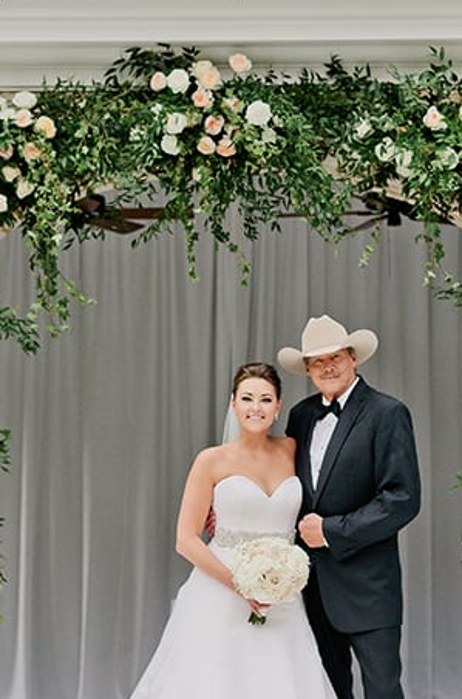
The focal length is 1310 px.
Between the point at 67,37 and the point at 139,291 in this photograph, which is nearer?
the point at 67,37

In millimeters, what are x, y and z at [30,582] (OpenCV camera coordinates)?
(-1211, 1401, 8014)

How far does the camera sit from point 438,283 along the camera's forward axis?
839 cm

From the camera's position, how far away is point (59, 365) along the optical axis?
8114mm

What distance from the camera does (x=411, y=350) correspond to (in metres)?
8.22

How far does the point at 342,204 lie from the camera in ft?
17.9

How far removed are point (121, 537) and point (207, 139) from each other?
3.41 metres

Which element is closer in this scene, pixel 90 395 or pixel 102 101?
pixel 102 101

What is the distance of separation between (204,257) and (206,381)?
0.78 metres

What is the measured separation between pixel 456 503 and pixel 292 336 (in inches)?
57.6

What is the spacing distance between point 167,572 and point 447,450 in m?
1.89

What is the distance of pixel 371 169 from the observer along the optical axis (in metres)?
5.51

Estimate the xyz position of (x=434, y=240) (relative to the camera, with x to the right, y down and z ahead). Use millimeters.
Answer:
(903, -482, 5789)

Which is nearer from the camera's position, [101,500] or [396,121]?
[396,121]

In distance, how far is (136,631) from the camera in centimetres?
800

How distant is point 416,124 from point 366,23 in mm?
466

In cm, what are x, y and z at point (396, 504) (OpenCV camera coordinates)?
(61, 57, 483)

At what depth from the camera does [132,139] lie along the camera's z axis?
5.41 metres

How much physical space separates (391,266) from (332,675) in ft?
11.9

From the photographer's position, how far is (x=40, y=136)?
5430 millimetres

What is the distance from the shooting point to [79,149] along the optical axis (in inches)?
214
